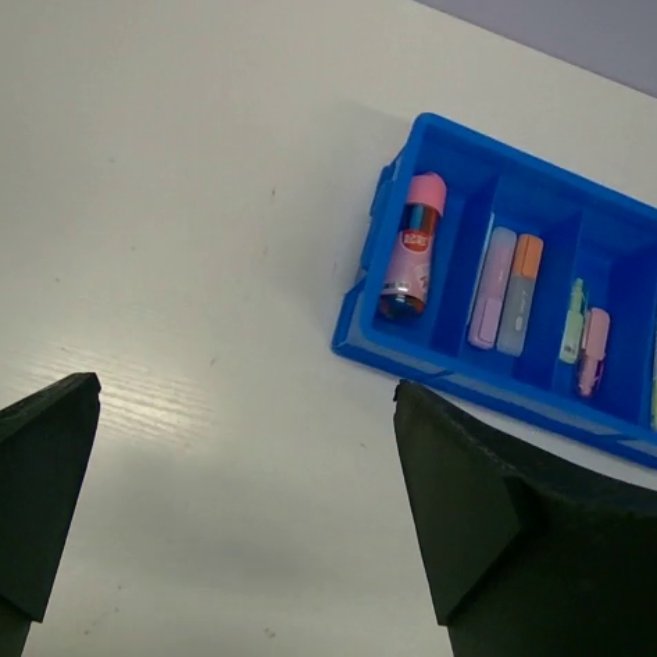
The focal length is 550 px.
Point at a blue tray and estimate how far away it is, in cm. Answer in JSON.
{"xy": [606, 239], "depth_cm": 50.2}
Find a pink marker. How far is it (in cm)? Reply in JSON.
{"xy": [502, 247], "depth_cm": 49.8}
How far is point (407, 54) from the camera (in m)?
0.55
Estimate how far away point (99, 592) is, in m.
0.40
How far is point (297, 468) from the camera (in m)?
0.44
